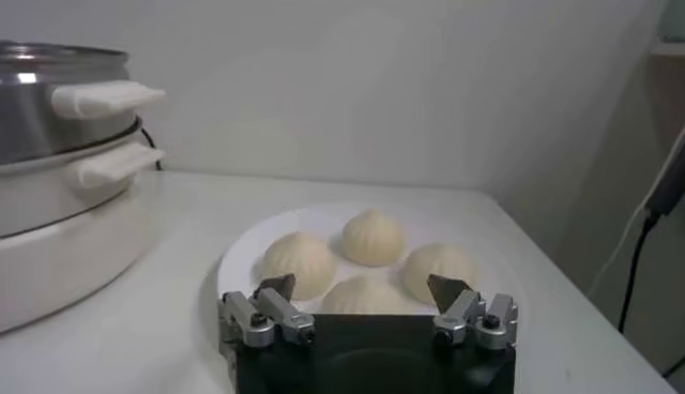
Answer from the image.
[request] Planning a pinch grasp on the baozi: how wide is it? Use cm.
[reply] 7.6 cm
[request] How far is the baozi from me, looking through this camera? Use cm.
[reply] 40.4 cm
